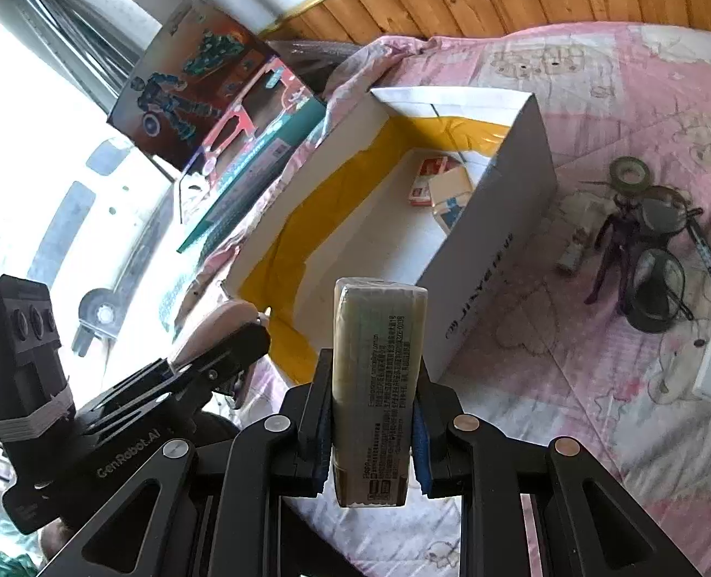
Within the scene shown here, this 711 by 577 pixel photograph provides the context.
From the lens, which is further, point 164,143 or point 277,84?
point 164,143

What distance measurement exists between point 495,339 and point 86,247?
502.5 centimetres

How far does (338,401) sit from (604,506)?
0.076 metres

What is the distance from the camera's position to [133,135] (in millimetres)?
745

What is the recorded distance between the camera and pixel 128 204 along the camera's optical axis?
3729mm

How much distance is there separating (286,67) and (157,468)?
81.1cm

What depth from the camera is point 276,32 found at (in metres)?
0.712

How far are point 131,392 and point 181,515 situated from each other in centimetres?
14.3

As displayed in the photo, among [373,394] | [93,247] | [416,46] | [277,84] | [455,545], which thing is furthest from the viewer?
[93,247]

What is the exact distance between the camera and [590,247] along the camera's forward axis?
0.256 meters

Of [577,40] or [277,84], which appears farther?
[277,84]

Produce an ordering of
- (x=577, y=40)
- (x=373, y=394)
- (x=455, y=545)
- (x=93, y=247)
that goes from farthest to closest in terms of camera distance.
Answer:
(x=93, y=247) > (x=577, y=40) > (x=455, y=545) > (x=373, y=394)

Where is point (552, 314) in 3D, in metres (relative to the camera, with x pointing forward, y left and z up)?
(0.258, -0.171, -0.025)

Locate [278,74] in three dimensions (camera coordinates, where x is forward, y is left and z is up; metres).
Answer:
(0.658, 0.185, 0.497)

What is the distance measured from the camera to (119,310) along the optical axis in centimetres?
364.3

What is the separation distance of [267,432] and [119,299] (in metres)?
4.718

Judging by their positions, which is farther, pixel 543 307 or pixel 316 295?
pixel 316 295

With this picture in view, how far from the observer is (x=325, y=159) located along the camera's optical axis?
382 millimetres

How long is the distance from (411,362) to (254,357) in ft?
0.341

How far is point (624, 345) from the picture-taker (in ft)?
0.677

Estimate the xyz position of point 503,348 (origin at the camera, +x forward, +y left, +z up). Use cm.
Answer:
(27.4, -13.0, -5.4)

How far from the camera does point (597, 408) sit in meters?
0.201

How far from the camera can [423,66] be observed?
22.01 inches
